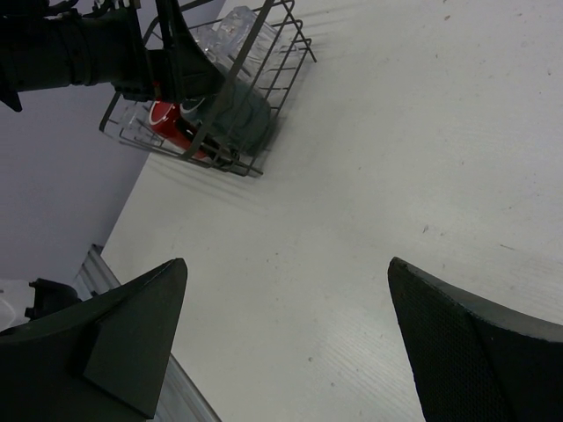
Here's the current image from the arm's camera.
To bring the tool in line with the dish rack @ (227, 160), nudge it left.
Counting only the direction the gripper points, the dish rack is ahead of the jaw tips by 26 cm.
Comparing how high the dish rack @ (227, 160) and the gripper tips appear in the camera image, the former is higher.
